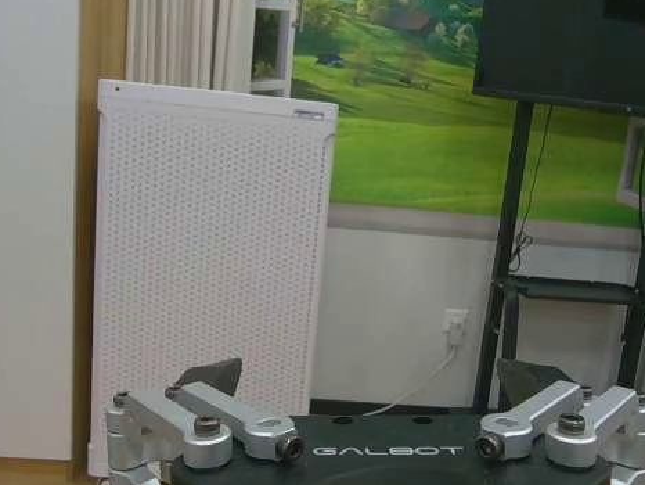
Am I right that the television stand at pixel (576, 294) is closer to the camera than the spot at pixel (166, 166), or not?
no
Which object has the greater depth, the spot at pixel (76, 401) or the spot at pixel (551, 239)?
the spot at pixel (551, 239)
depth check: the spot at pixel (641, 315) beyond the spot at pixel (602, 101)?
yes
